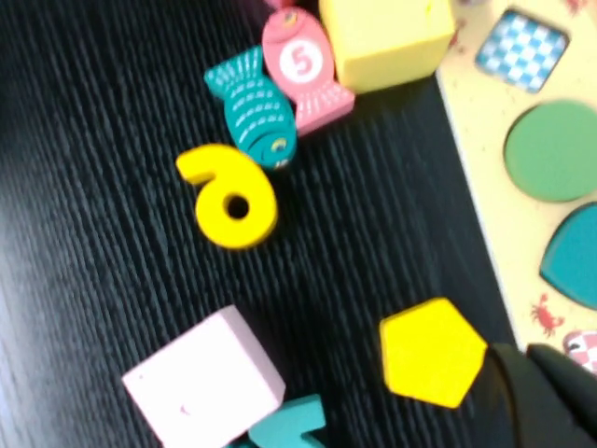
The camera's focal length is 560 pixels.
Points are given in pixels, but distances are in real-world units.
The spot at pixel (114, 244) is how far from the spot at pixel (224, 215)?
Answer:
Approximately 0.042 m.
Need depth of the spot at pixel (101, 82) from the camera.
Answer:
0.204 m from the camera.
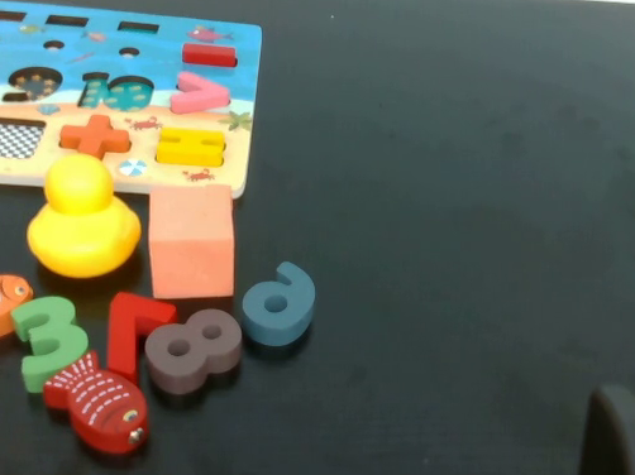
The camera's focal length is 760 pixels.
The spot at pixel (372, 353) is how far from the spot at pixel (391, 413)?
Answer:
Approximately 0.030 m.
Need depth of the spot at pixel (372, 353) from the camera.
Answer:
0.318 m from the camera.
